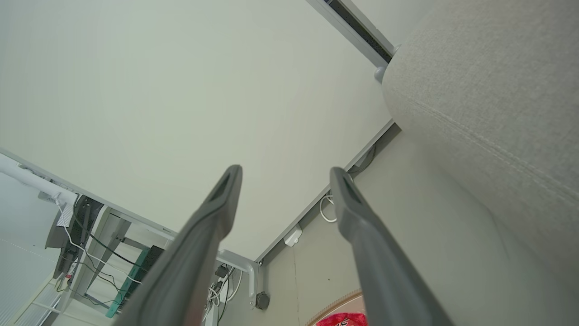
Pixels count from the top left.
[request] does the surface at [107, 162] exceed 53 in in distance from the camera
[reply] no
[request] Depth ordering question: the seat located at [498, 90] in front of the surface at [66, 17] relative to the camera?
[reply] yes
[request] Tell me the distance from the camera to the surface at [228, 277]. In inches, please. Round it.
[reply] 53 in
